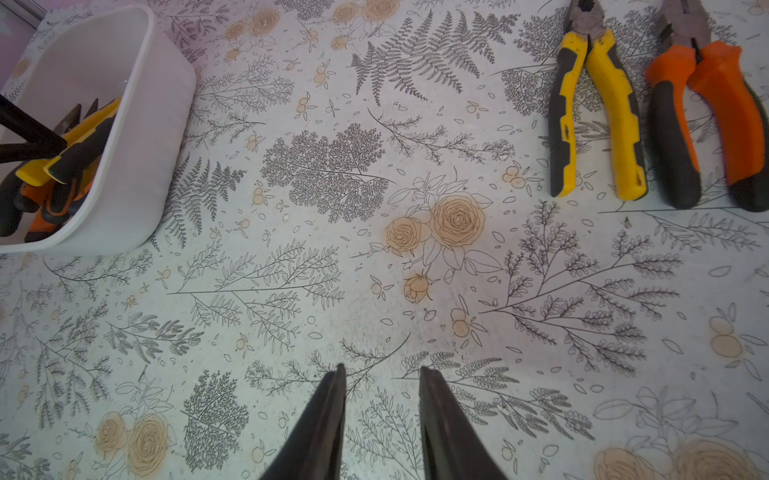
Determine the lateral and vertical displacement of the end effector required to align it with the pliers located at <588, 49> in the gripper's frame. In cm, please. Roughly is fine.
You'd move 16 cm right and 11 cm up.

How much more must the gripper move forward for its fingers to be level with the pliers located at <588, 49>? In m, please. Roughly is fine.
Looks like 0.18 m.

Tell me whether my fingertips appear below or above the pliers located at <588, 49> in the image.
In the image, the fingertips are below the pliers located at <588, 49>.

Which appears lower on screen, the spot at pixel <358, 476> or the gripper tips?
The spot at pixel <358, 476> is lower in the camera image.

